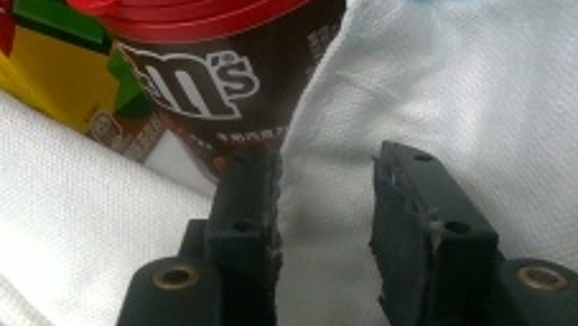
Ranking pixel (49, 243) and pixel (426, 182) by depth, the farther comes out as pixel (49, 243).
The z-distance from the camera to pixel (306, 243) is 10.7 centimeters.
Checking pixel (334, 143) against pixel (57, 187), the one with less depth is pixel (334, 143).
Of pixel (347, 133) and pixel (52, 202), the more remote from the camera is pixel (52, 202).
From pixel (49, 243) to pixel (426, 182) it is 9.2 centimeters.
